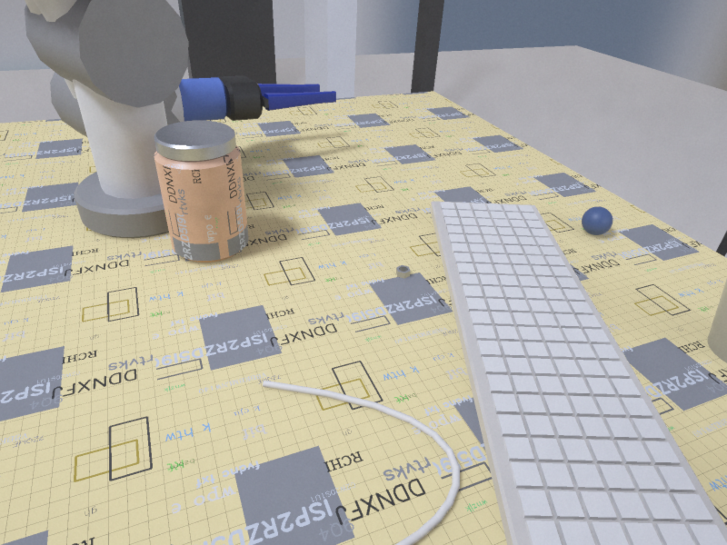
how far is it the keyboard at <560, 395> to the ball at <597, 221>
28.3 centimeters
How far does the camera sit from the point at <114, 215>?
53.4 centimeters
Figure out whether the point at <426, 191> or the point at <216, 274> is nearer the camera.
the point at <216, 274>
